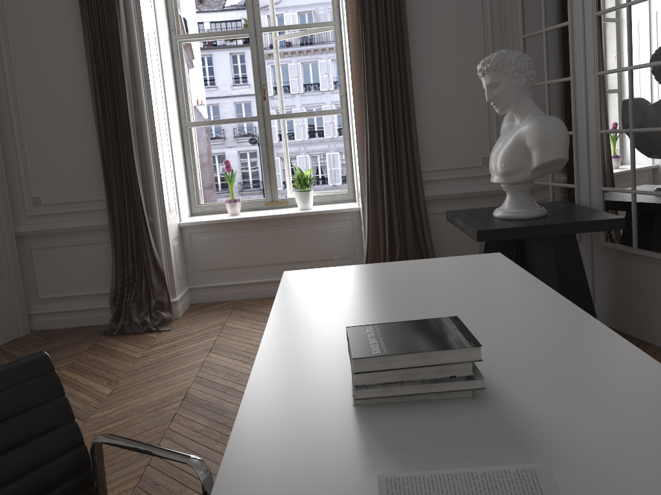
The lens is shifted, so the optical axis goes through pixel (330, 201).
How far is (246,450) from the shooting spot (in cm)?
102

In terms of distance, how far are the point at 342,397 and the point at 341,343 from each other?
1.00 feet

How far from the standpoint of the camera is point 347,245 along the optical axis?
471 cm

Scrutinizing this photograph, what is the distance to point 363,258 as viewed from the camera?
4.72 m

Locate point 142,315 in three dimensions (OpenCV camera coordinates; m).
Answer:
(-1.36, 0.83, 4.14)

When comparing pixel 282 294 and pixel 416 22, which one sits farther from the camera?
pixel 416 22

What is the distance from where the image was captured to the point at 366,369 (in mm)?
1129

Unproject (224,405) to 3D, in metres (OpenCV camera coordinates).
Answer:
(-0.53, 1.02, 2.84)

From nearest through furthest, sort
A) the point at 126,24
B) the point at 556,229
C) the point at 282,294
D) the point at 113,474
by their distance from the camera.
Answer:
the point at 282,294 → the point at 113,474 → the point at 556,229 → the point at 126,24

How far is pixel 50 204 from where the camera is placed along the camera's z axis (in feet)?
14.1

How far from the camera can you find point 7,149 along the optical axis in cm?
426

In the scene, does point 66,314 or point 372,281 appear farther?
point 66,314

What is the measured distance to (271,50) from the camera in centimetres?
765

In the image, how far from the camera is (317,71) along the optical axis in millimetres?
7670

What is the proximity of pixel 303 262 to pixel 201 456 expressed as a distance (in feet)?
7.90

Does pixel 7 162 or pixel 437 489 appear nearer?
pixel 437 489

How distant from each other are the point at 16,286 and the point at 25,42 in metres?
1.79

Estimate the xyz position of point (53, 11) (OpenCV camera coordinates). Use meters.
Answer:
(-2.01, -1.38, 4.14)

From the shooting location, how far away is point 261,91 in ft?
16.0

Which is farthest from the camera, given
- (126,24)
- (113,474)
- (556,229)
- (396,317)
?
(126,24)

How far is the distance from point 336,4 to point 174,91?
5.08 feet

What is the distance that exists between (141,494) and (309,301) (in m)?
1.05

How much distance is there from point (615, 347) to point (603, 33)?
2.45 metres
